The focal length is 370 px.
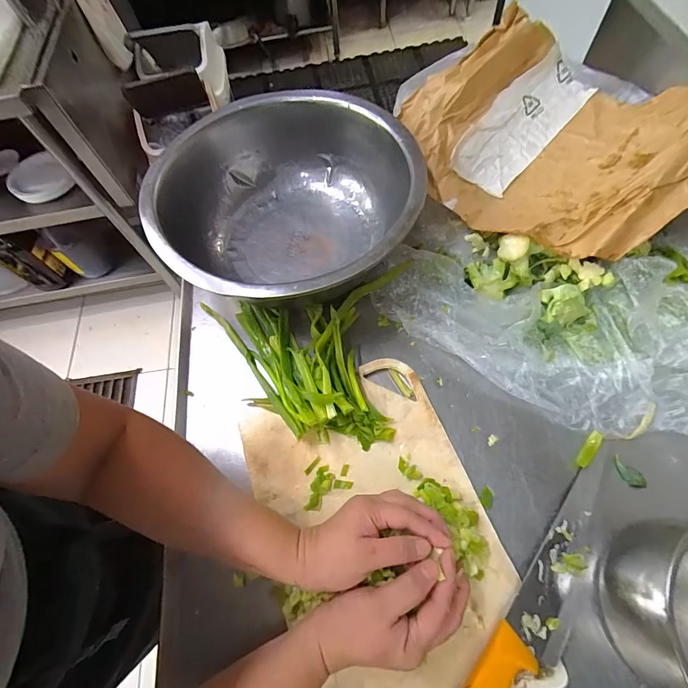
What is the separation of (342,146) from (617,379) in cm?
49.6

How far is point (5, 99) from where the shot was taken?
768mm

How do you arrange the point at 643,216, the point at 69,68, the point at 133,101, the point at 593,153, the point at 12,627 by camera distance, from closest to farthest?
the point at 12,627 < the point at 643,216 < the point at 593,153 < the point at 69,68 < the point at 133,101

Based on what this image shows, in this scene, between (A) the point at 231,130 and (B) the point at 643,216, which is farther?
(A) the point at 231,130

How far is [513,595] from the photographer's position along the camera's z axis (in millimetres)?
362

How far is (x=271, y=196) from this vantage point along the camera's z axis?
62.6cm

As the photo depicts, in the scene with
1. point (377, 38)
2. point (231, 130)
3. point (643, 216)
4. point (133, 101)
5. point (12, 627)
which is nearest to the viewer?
point (12, 627)

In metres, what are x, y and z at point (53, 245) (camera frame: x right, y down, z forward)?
(-0.955, -0.324, 1.224)

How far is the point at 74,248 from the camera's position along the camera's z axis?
125.4 centimetres

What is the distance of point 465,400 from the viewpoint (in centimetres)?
45.9

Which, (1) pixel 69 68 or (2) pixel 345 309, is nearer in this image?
(2) pixel 345 309

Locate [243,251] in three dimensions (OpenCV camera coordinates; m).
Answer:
(-0.158, -0.147, 0.587)

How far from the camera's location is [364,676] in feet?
1.134

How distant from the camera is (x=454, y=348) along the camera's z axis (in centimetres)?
45.8

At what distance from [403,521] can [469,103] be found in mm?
531

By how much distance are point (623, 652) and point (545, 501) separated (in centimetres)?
13.5

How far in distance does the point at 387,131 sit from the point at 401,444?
0.414 meters

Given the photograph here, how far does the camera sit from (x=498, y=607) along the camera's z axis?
0.359 m

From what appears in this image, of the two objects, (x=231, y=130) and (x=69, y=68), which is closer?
(x=231, y=130)

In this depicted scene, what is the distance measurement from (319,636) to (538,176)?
0.584m

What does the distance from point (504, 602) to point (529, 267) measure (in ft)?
1.203

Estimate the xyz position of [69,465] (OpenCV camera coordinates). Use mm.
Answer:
(-232, 103, 314)

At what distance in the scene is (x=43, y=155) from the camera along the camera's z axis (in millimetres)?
1058
